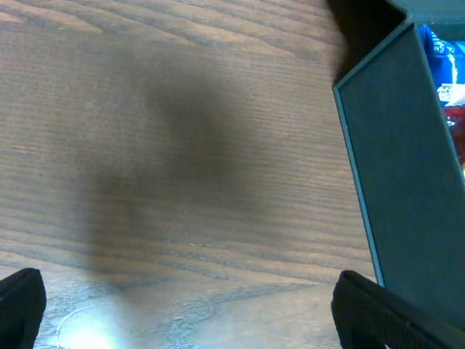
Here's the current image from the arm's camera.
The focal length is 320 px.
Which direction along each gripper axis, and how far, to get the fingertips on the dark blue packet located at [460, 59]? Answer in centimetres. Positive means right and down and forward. (+17.6, -5.1, +14.1)
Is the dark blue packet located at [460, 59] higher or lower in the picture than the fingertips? higher
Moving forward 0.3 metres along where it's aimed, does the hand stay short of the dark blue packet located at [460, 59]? no
